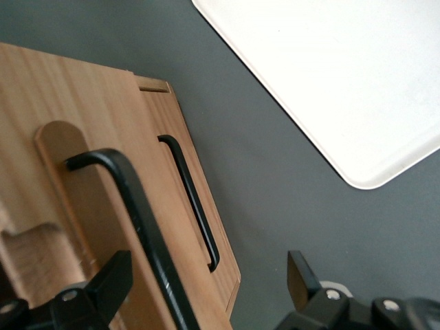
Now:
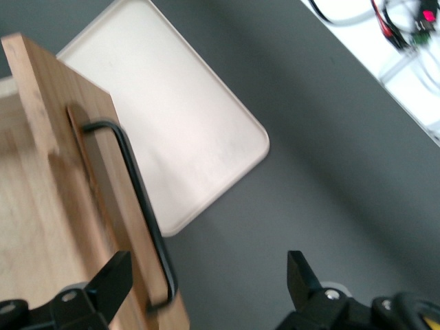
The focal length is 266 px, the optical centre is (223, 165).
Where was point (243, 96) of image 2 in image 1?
out of view
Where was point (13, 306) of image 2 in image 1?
on the gripper
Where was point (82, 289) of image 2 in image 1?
on the gripper
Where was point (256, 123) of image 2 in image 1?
out of view
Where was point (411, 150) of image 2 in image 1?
out of view
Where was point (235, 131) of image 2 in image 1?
out of view
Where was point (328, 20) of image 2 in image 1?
out of view
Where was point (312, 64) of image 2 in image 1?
out of view
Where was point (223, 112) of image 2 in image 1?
out of view
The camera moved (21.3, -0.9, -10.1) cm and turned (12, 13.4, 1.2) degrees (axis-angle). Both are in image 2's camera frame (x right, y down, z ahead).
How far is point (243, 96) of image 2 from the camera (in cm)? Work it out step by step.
In image 1: out of view, so can't triangulate
Depth by eye ~ 48.1 cm
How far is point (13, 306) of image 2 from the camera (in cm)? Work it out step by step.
In image 1: it moves with the camera, so can't triangulate
Depth by eye ~ 9.3 cm
